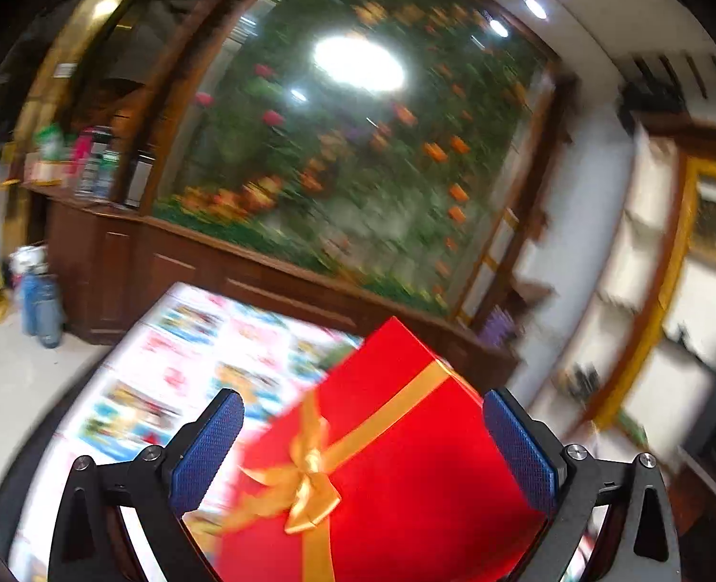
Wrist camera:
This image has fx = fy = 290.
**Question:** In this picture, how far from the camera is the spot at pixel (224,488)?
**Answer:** 25.9 centimeters

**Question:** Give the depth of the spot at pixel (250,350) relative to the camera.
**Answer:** 58.1 centimeters

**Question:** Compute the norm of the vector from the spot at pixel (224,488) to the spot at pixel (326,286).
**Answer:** 132.4 centimeters

